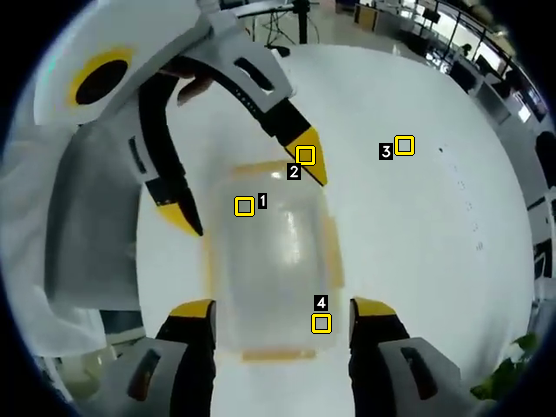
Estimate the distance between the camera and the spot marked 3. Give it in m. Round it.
0.26 metres
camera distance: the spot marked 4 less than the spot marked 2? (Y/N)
N
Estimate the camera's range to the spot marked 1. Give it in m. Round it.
0.24 metres
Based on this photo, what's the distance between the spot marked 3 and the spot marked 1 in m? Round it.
0.29 metres
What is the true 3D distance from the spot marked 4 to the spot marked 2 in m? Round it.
0.19 metres
